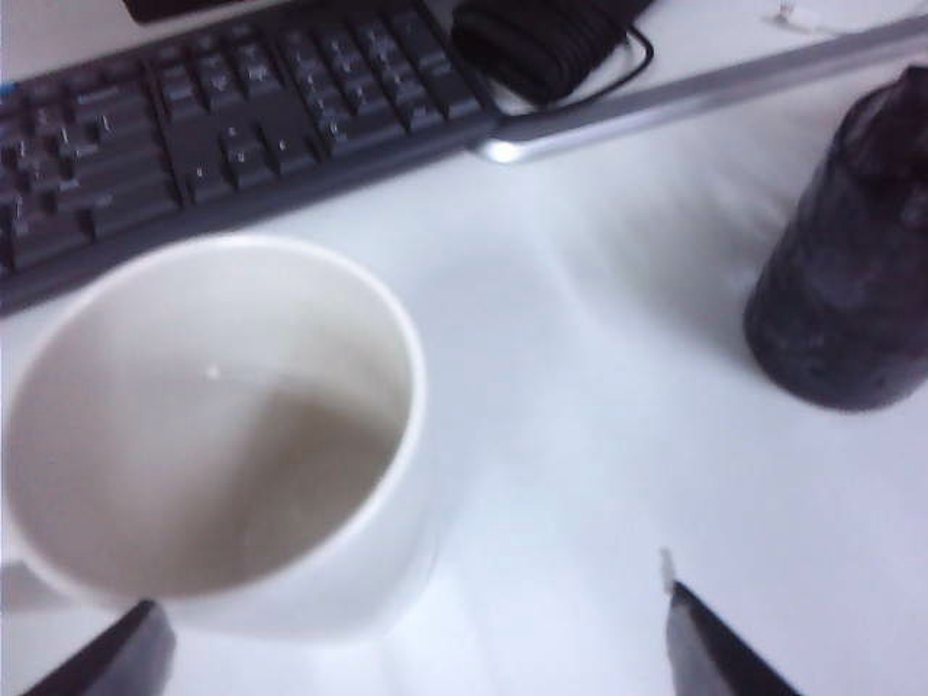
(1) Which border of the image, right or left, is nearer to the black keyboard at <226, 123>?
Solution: left
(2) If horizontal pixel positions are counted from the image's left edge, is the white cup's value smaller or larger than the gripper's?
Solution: smaller
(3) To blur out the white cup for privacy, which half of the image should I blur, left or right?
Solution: left
